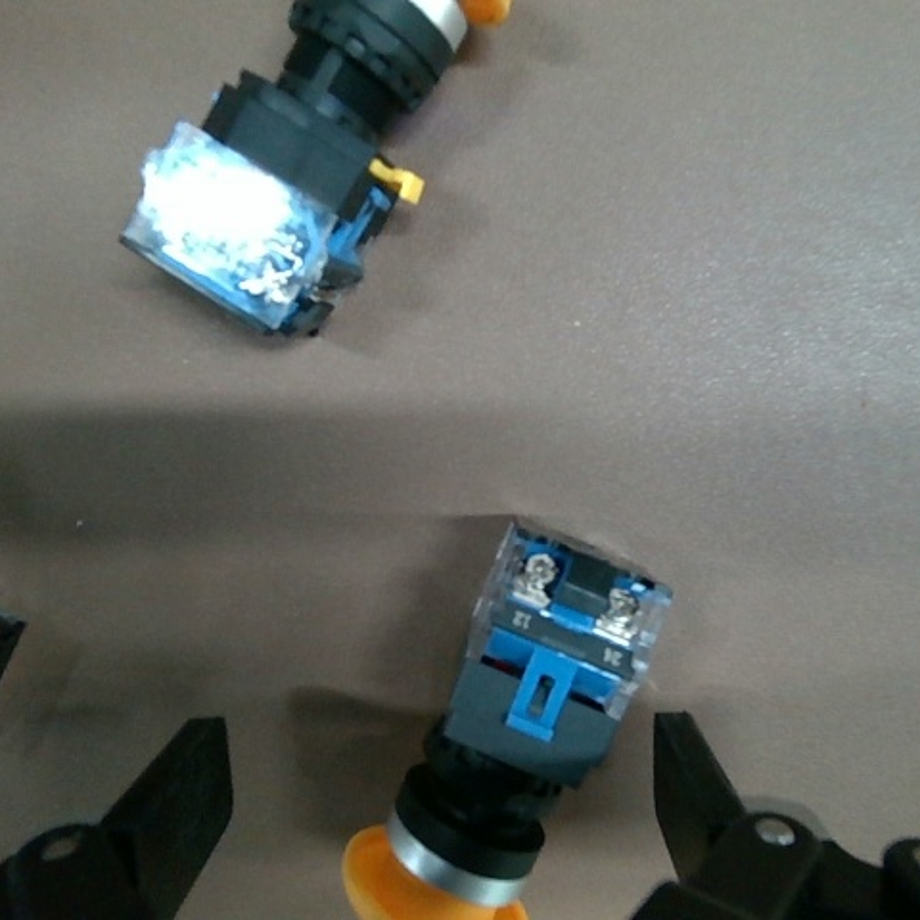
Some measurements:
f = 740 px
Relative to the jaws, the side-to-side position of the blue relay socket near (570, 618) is 2.4 centimetres to the right.
